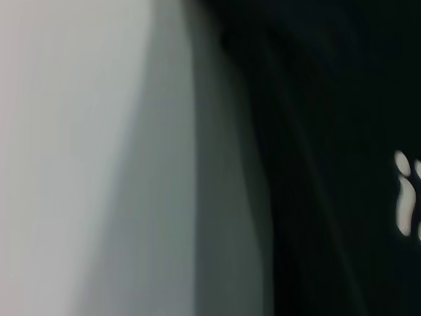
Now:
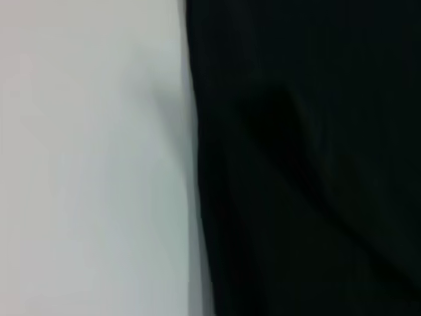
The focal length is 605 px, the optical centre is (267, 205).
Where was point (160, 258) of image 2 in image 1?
[124, 6]
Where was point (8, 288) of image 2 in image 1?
out of view
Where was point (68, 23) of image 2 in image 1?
out of view
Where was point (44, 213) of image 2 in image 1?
out of view
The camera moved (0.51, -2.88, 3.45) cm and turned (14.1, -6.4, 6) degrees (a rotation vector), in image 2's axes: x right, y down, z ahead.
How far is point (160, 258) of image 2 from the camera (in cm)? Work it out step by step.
Same point in image 1: (124, 6)
Lens distortion: small
Without the rotation = (124, 6) rotated by (-14.1, 6.4, -6) degrees = (188, 175)
Parallax in y = 175 - 258 = -83 px
Pixels from centre = 175 - 205 = -30 px
Depth = (focal length * move down - pixels from centre * move ahead) / parallax = (605 * (-2.88) - (-30) * 3.45) / (-83) = (-1742.4 - (-103.5)) / (-83) = -1638.9 / (-83) = 19.7 cm
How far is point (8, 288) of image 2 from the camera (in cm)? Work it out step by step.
Same point in image 1: out of view, so can't triangulate
Depth ~ 16.5 cm
